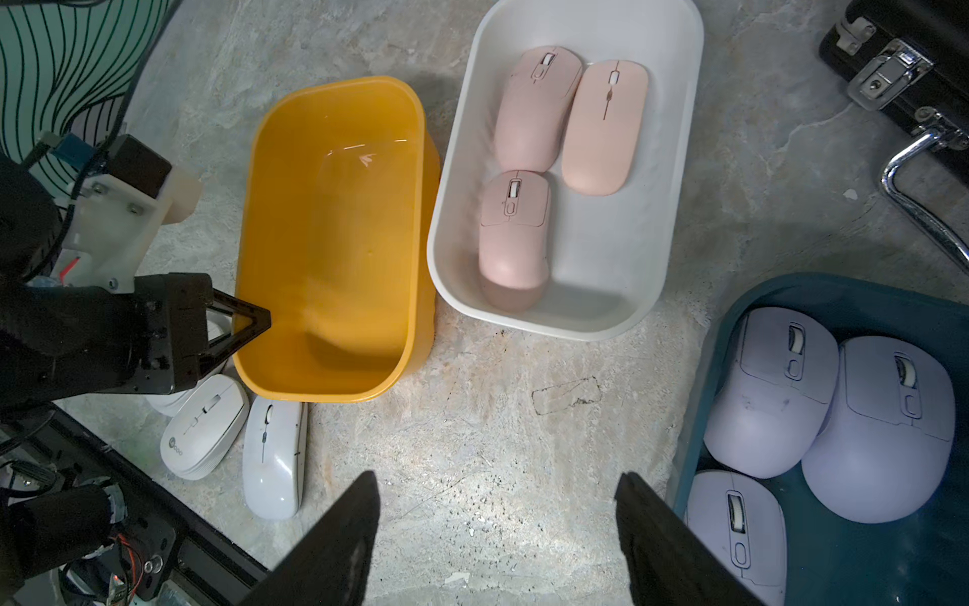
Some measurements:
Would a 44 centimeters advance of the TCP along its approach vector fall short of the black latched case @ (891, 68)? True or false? False
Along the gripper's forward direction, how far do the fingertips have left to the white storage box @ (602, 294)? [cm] The white storage box @ (602, 294) is 19.2 centimeters ahead.
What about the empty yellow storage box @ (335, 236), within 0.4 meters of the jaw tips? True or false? True
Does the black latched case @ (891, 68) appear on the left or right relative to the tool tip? From what I can see, right.
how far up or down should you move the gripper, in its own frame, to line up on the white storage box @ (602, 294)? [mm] The up/down offset of the white storage box @ (602, 294) from the tool axis, in the gripper's own frame, is 34 millimeters down.
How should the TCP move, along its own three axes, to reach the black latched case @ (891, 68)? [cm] The TCP reaches the black latched case @ (891, 68) after a tool-frame translation of 26.4 centimeters right, 11.6 centimeters up and 20.5 centimeters forward.
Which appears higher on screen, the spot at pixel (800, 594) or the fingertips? The fingertips are higher in the image.
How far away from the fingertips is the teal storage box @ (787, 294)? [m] Close to 0.228 meters.
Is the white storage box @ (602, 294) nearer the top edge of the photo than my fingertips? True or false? True.
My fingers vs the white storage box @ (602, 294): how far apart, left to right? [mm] Something like 91 millimeters right.
